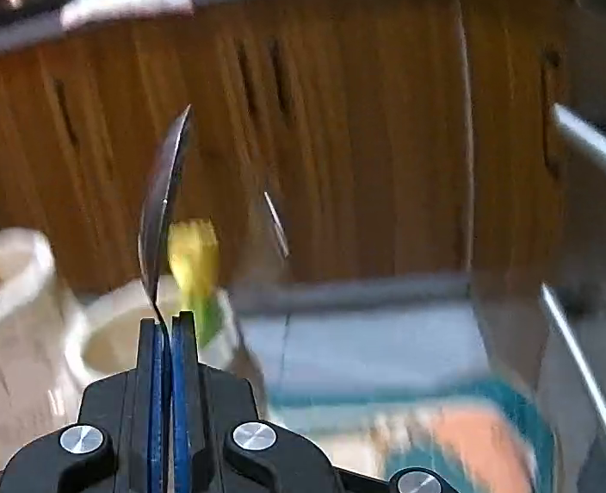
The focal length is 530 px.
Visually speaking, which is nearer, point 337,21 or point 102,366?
point 102,366

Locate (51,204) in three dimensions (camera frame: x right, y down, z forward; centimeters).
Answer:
(-59.0, -9.5, 114.9)

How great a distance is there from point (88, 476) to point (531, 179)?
738 mm

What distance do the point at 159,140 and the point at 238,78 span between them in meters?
0.216

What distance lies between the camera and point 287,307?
1.265 meters

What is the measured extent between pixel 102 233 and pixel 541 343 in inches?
37.73

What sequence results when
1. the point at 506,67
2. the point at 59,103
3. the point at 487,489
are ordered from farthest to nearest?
the point at 59,103 → the point at 506,67 → the point at 487,489

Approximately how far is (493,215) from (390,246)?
289 mm

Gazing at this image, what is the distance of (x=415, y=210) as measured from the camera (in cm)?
113.5

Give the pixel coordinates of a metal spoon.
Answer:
(166, 186)

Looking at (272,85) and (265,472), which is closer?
(265,472)

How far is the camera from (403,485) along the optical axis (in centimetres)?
7.6

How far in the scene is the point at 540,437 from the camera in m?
0.348

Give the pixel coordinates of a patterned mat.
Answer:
(470, 445)

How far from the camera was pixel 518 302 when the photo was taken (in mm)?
818

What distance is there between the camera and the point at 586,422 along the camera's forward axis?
0.527m

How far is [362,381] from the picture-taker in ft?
3.539

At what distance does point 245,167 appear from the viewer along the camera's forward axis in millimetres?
1092

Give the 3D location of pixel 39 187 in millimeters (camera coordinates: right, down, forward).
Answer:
(-613, -135, 1127)
